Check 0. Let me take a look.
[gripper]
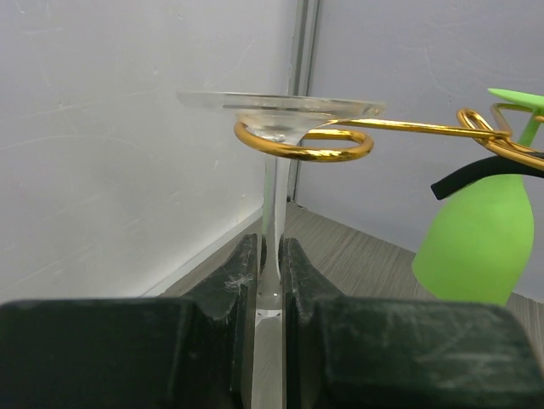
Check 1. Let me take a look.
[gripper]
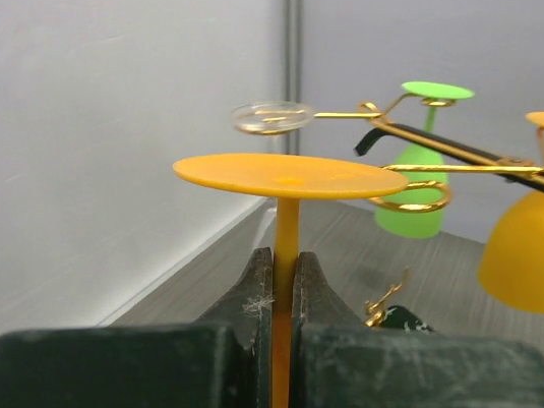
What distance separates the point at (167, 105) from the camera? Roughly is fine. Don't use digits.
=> five hundred forty-five millimetres
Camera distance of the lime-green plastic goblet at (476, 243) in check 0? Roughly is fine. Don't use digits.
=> two hundred sixty-one millimetres
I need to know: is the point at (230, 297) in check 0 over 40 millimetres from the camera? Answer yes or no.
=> yes
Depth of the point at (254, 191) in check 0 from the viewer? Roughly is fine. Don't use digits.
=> five hundred ninety millimetres
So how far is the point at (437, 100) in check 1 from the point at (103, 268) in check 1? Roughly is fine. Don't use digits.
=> four hundred fifty millimetres
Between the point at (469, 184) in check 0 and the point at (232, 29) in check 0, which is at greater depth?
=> the point at (232, 29) in check 0
